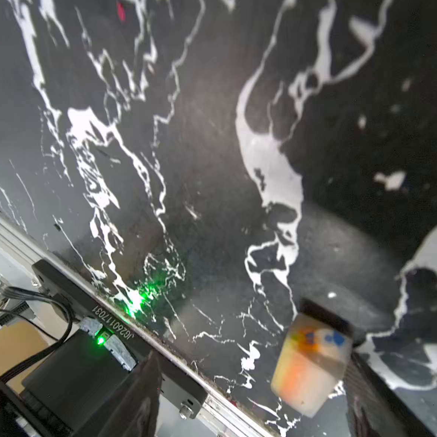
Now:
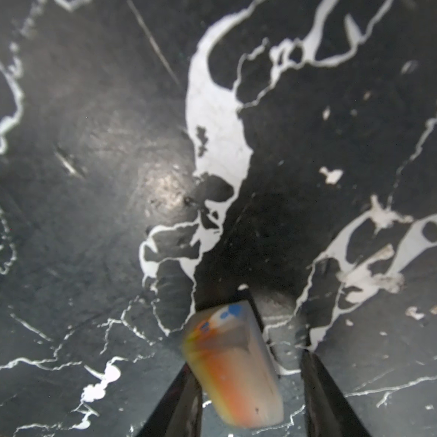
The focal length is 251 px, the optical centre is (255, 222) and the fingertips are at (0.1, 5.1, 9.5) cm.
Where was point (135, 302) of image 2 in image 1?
[253, 302]
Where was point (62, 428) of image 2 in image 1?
[237, 384]
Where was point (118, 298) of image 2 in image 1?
[242, 299]
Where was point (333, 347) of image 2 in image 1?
out of view
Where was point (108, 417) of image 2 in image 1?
[261, 384]
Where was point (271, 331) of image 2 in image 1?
[375, 340]
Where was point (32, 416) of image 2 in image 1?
[219, 370]
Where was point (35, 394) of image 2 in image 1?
[217, 356]
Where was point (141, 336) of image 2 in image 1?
[264, 328]
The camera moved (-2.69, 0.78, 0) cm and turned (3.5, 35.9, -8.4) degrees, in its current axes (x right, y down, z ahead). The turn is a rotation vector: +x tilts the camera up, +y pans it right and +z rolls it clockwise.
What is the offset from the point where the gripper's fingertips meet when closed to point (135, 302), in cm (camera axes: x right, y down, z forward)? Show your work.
In image 1: (253, 302)
Lens distortion: small
With the camera's turn undone = (253, 302) rotated by (-3.5, -35.9, 8.4) degrees = (49, 328)
Parallax in x = 49 - 135 = -86 px
Pixels from centre = 49 - 255 = -206 px
Depth = (focal length * move right - pixels from centre * move ahead) / parallax = (251 * (-2.69) - (-206) * 0) / (-86) = (-675.19 - 0) / (-86) = -675.19 / (-86) = 7.9 cm
Right of the camera: about -3.7 cm
Down from the camera: about 2.3 cm
Offset = (right, down, depth) - fingertips = (-3.7, 2.3, 7.9) - (0.1, 5.1, 9.5) = (-3.8, -2.8, -1.6) cm
Would the fingertips close on that exact spot? no
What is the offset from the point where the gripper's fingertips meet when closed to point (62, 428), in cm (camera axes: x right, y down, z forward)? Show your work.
In image 1: (237, 384)
Lens distortion: small, but non-square pixels can throw off triangulation
Depth: about 11.5 cm
Right of the camera: about -8.9 cm
Down from the camera: about 8.8 cm
Offset = (right, down, depth) - fingertips = (-8.9, 8.8, 11.5) - (0.1, 5.1, 9.5) = (-9.0, 3.7, 2.0) cm
Would the fingertips close on that exact spot? no
